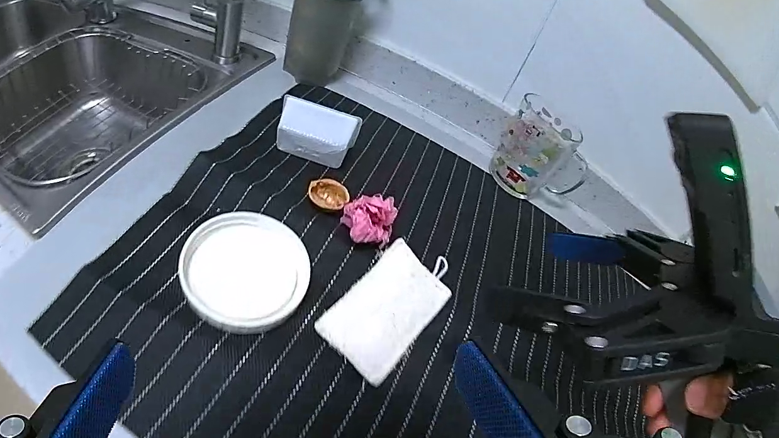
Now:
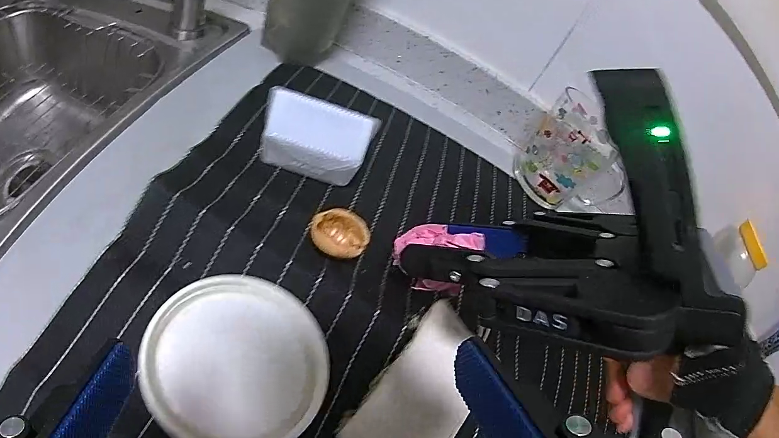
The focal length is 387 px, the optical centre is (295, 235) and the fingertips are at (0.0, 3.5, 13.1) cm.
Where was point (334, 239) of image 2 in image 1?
[324, 199]
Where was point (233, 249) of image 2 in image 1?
[251, 199]
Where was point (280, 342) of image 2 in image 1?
[278, 257]
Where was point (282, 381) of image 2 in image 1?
[277, 282]
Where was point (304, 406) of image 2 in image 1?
[292, 299]
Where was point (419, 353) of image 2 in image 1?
[381, 275]
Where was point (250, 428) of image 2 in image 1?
[251, 311]
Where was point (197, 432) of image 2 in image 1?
[214, 309]
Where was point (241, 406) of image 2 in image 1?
[247, 296]
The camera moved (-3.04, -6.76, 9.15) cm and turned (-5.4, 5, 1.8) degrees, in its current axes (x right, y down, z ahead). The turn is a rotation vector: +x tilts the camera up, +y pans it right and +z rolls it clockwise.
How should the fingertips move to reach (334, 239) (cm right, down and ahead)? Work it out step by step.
Same point in image 1: (324, 199)
Lens distortion: small
With the camera's turn undone = (324, 199) rotated by (5.4, -5, -1.8) degrees = (289, 162)
Parallax in y = 162 - 239 = -77 px
Pixels from centre = 162 - 235 = -73 px
Depth = (focal length × move down - pixels from centre × move ahead) / parallax = (387 × (-6.76) - (-73) × 9.15) / (-77) = (-2616.12 - (-667.95)) / (-77) = -1948.17 / (-77) = 25.3 cm
Right of the camera = (x - centre x) × depth / focal length = (334 - 295) × 25.3 / 387 = 2.5 cm
Down from the camera = (y - centre y) × depth / focal length = (239 - 235) × 25.3 / 387 = 0.3 cm
Offset = (right, down, depth) - fingertips = (2.5, 0.3, 25.3) - (0.0, 3.5, 13.1) = (2.5, -3.2, 12.2) cm
Between the fingers? no
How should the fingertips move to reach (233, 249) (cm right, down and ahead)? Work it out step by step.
Same point in image 1: (251, 199)
Lens distortion: small
With the camera's turn undone = (251, 199) rotated by (5.4, -5, -1.8) degrees = (214, 163)
Parallax in y = 163 - 249 = -86 px
Pixels from centre = 163 - 235 = -72 px
Depth = (focal length × move down - pixels from centre × move ahead) / parallax = (387 × (-6.76) - (-72) × 9.15) / (-86) = (-2616.12 - (-658.8)) / (-86) = -1957.32 / (-86) = 22.8 cm
Right of the camera = (x - centre x) × depth / focal length = (233 - 295) × 22.8 / 387 = -3.7 cm
Down from the camera = (y - centre y) × depth / focal length = (249 - 235) × 22.8 / 387 = 0.8 cm
Offset = (right, down, depth) - fingertips = (-3.7, 0.8, 22.8) - (0.0, 3.5, 13.1) = (-3.7, -2.7, 9.7) cm
Between the fingers? no
